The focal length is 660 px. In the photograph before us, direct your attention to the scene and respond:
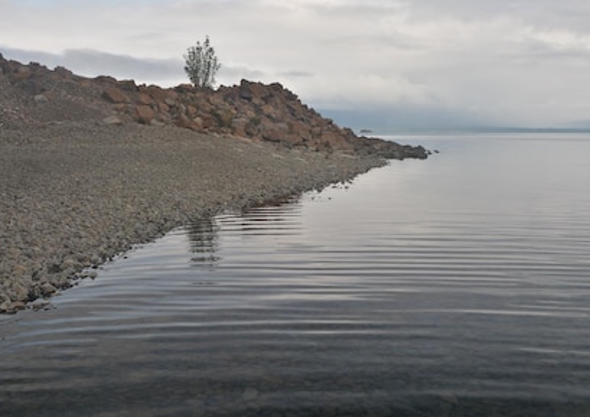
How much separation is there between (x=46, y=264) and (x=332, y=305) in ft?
24.1

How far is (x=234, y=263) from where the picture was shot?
17.7 meters

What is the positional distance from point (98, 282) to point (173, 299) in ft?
8.22

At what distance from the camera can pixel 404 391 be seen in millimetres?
8683

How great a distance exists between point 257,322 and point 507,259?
880 centimetres

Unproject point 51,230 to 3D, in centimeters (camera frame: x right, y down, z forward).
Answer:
(-700, 62, 1947)

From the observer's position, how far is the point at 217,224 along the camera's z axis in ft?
81.0

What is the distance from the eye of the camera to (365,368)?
9.56 m

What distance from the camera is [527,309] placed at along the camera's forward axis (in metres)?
12.6

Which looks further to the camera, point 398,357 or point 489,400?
point 398,357

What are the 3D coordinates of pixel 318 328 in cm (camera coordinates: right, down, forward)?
(41, 211, 1163)

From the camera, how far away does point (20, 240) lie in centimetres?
1767

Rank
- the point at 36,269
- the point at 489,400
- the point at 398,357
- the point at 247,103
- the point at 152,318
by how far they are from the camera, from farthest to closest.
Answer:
the point at 247,103, the point at 36,269, the point at 152,318, the point at 398,357, the point at 489,400

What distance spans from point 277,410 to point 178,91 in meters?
63.4

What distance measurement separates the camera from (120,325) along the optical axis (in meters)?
12.1

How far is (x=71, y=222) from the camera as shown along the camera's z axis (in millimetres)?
20854

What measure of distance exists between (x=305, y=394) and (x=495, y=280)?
8043 millimetres

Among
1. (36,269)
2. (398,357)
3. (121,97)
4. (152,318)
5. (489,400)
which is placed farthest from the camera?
(121,97)

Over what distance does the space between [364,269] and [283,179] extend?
81.7ft

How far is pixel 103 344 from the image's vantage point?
36.2ft

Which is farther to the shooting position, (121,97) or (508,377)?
(121,97)

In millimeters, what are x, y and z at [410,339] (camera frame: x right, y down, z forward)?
(1918, 2176, 10863)

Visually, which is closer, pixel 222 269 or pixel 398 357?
pixel 398 357
